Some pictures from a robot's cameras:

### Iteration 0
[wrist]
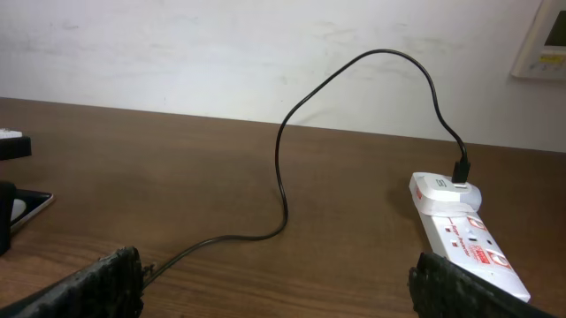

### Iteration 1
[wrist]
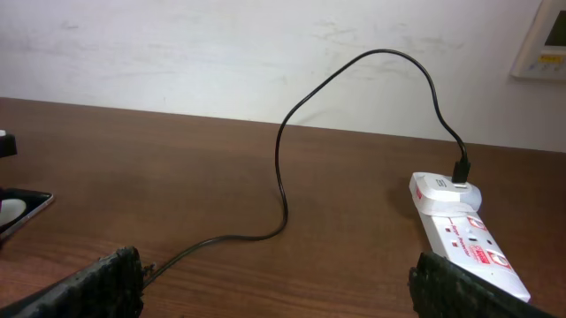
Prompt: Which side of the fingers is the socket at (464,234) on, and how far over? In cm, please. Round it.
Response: I'd say 20 cm to the right.

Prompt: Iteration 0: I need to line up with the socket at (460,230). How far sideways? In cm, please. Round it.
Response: Best guess: 20 cm to the right.

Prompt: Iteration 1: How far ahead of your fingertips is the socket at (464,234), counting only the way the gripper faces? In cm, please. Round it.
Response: Roughly 18 cm.

